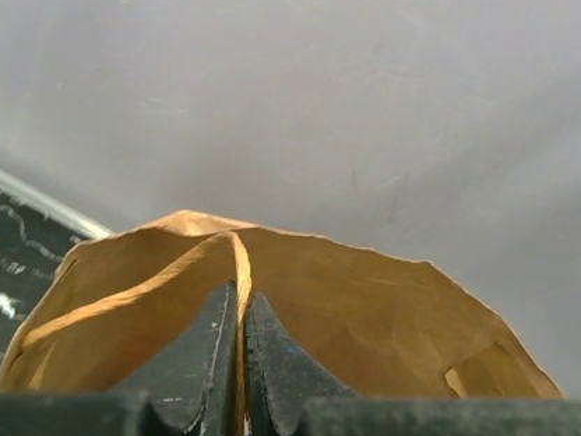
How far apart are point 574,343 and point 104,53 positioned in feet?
1.852

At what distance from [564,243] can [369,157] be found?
0.662 feet

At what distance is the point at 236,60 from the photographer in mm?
445

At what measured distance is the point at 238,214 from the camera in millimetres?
556

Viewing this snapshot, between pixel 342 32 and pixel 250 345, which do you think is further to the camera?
pixel 342 32

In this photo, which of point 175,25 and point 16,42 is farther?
point 16,42

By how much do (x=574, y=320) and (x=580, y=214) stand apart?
151 millimetres

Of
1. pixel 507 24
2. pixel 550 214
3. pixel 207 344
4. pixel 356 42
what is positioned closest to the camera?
pixel 207 344

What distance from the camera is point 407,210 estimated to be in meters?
0.520

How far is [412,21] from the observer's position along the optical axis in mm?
402

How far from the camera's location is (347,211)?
1.746 ft

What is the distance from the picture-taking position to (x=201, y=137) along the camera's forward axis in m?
0.501

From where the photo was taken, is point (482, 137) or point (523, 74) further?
point (482, 137)

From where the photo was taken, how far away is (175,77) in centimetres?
46.5

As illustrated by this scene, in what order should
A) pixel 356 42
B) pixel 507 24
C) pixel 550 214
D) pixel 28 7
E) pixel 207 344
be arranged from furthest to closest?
pixel 550 214 → pixel 28 7 → pixel 356 42 → pixel 507 24 → pixel 207 344

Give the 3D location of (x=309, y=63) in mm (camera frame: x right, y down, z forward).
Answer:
(14, -121, 436)

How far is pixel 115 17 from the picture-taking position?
17.34 inches

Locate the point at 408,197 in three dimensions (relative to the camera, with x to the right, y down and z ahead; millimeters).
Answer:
(106, -18, 509)

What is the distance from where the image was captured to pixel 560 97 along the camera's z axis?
42.5 centimetres

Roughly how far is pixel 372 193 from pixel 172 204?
0.668ft

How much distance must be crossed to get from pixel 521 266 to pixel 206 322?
49.7cm

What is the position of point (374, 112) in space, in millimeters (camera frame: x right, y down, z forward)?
(68, -86, 456)

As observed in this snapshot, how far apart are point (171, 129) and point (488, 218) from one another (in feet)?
0.988
